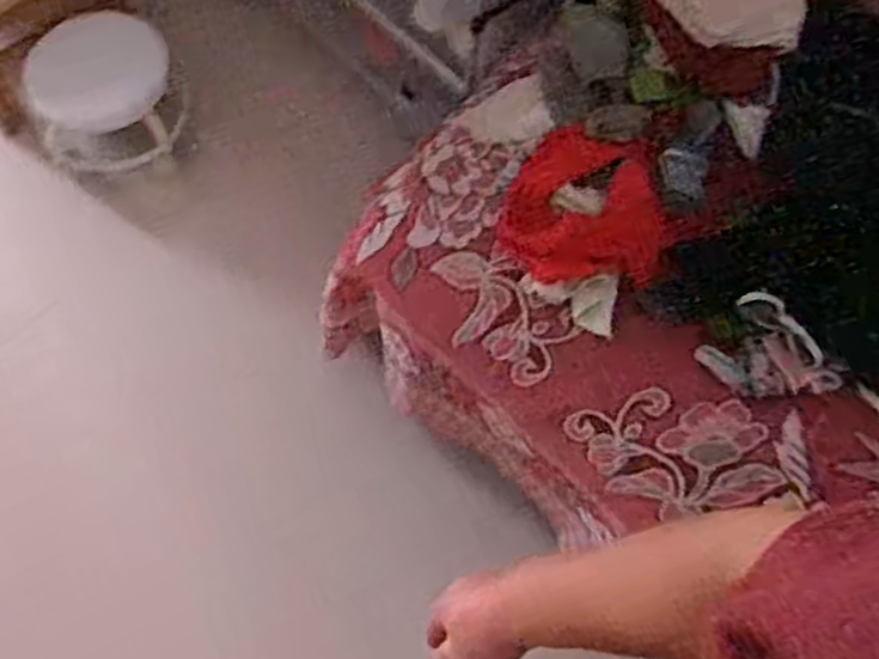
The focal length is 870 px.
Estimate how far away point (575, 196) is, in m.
0.989
